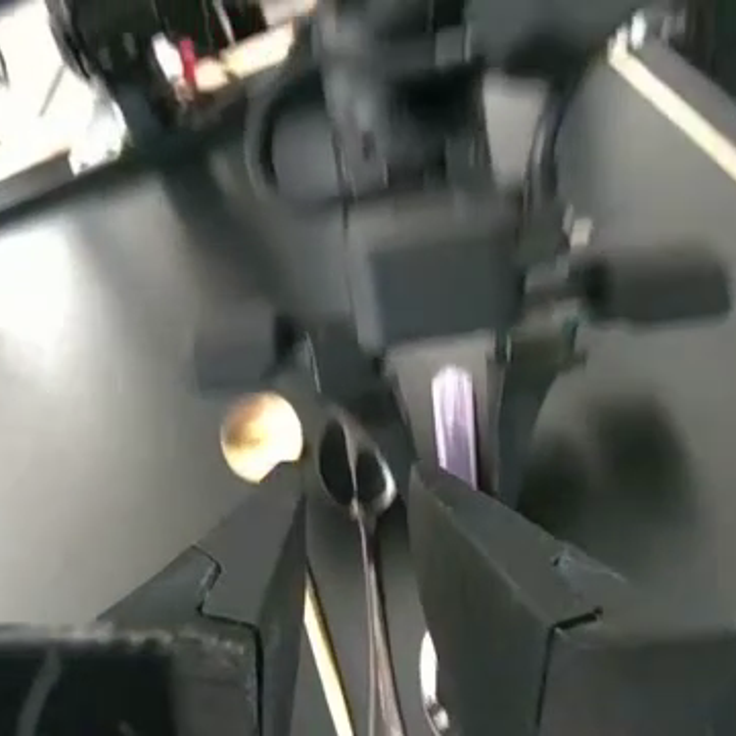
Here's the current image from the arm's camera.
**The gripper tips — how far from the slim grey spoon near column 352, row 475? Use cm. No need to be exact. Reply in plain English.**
Something like 18 centimetres.

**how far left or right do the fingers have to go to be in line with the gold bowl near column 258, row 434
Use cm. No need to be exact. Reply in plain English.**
Best guess: 3 centimetres to the left.

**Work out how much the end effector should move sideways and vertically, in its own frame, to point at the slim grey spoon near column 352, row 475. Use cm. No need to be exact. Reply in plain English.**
Move the gripper 1 centimetre to the right and 8 centimetres down.

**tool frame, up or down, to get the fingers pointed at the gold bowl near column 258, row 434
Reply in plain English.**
In the tool frame, the vertical direction toward the gold bowl near column 258, row 434 is down.

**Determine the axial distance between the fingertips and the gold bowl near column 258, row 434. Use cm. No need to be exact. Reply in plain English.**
19 centimetres in the pointing direction.

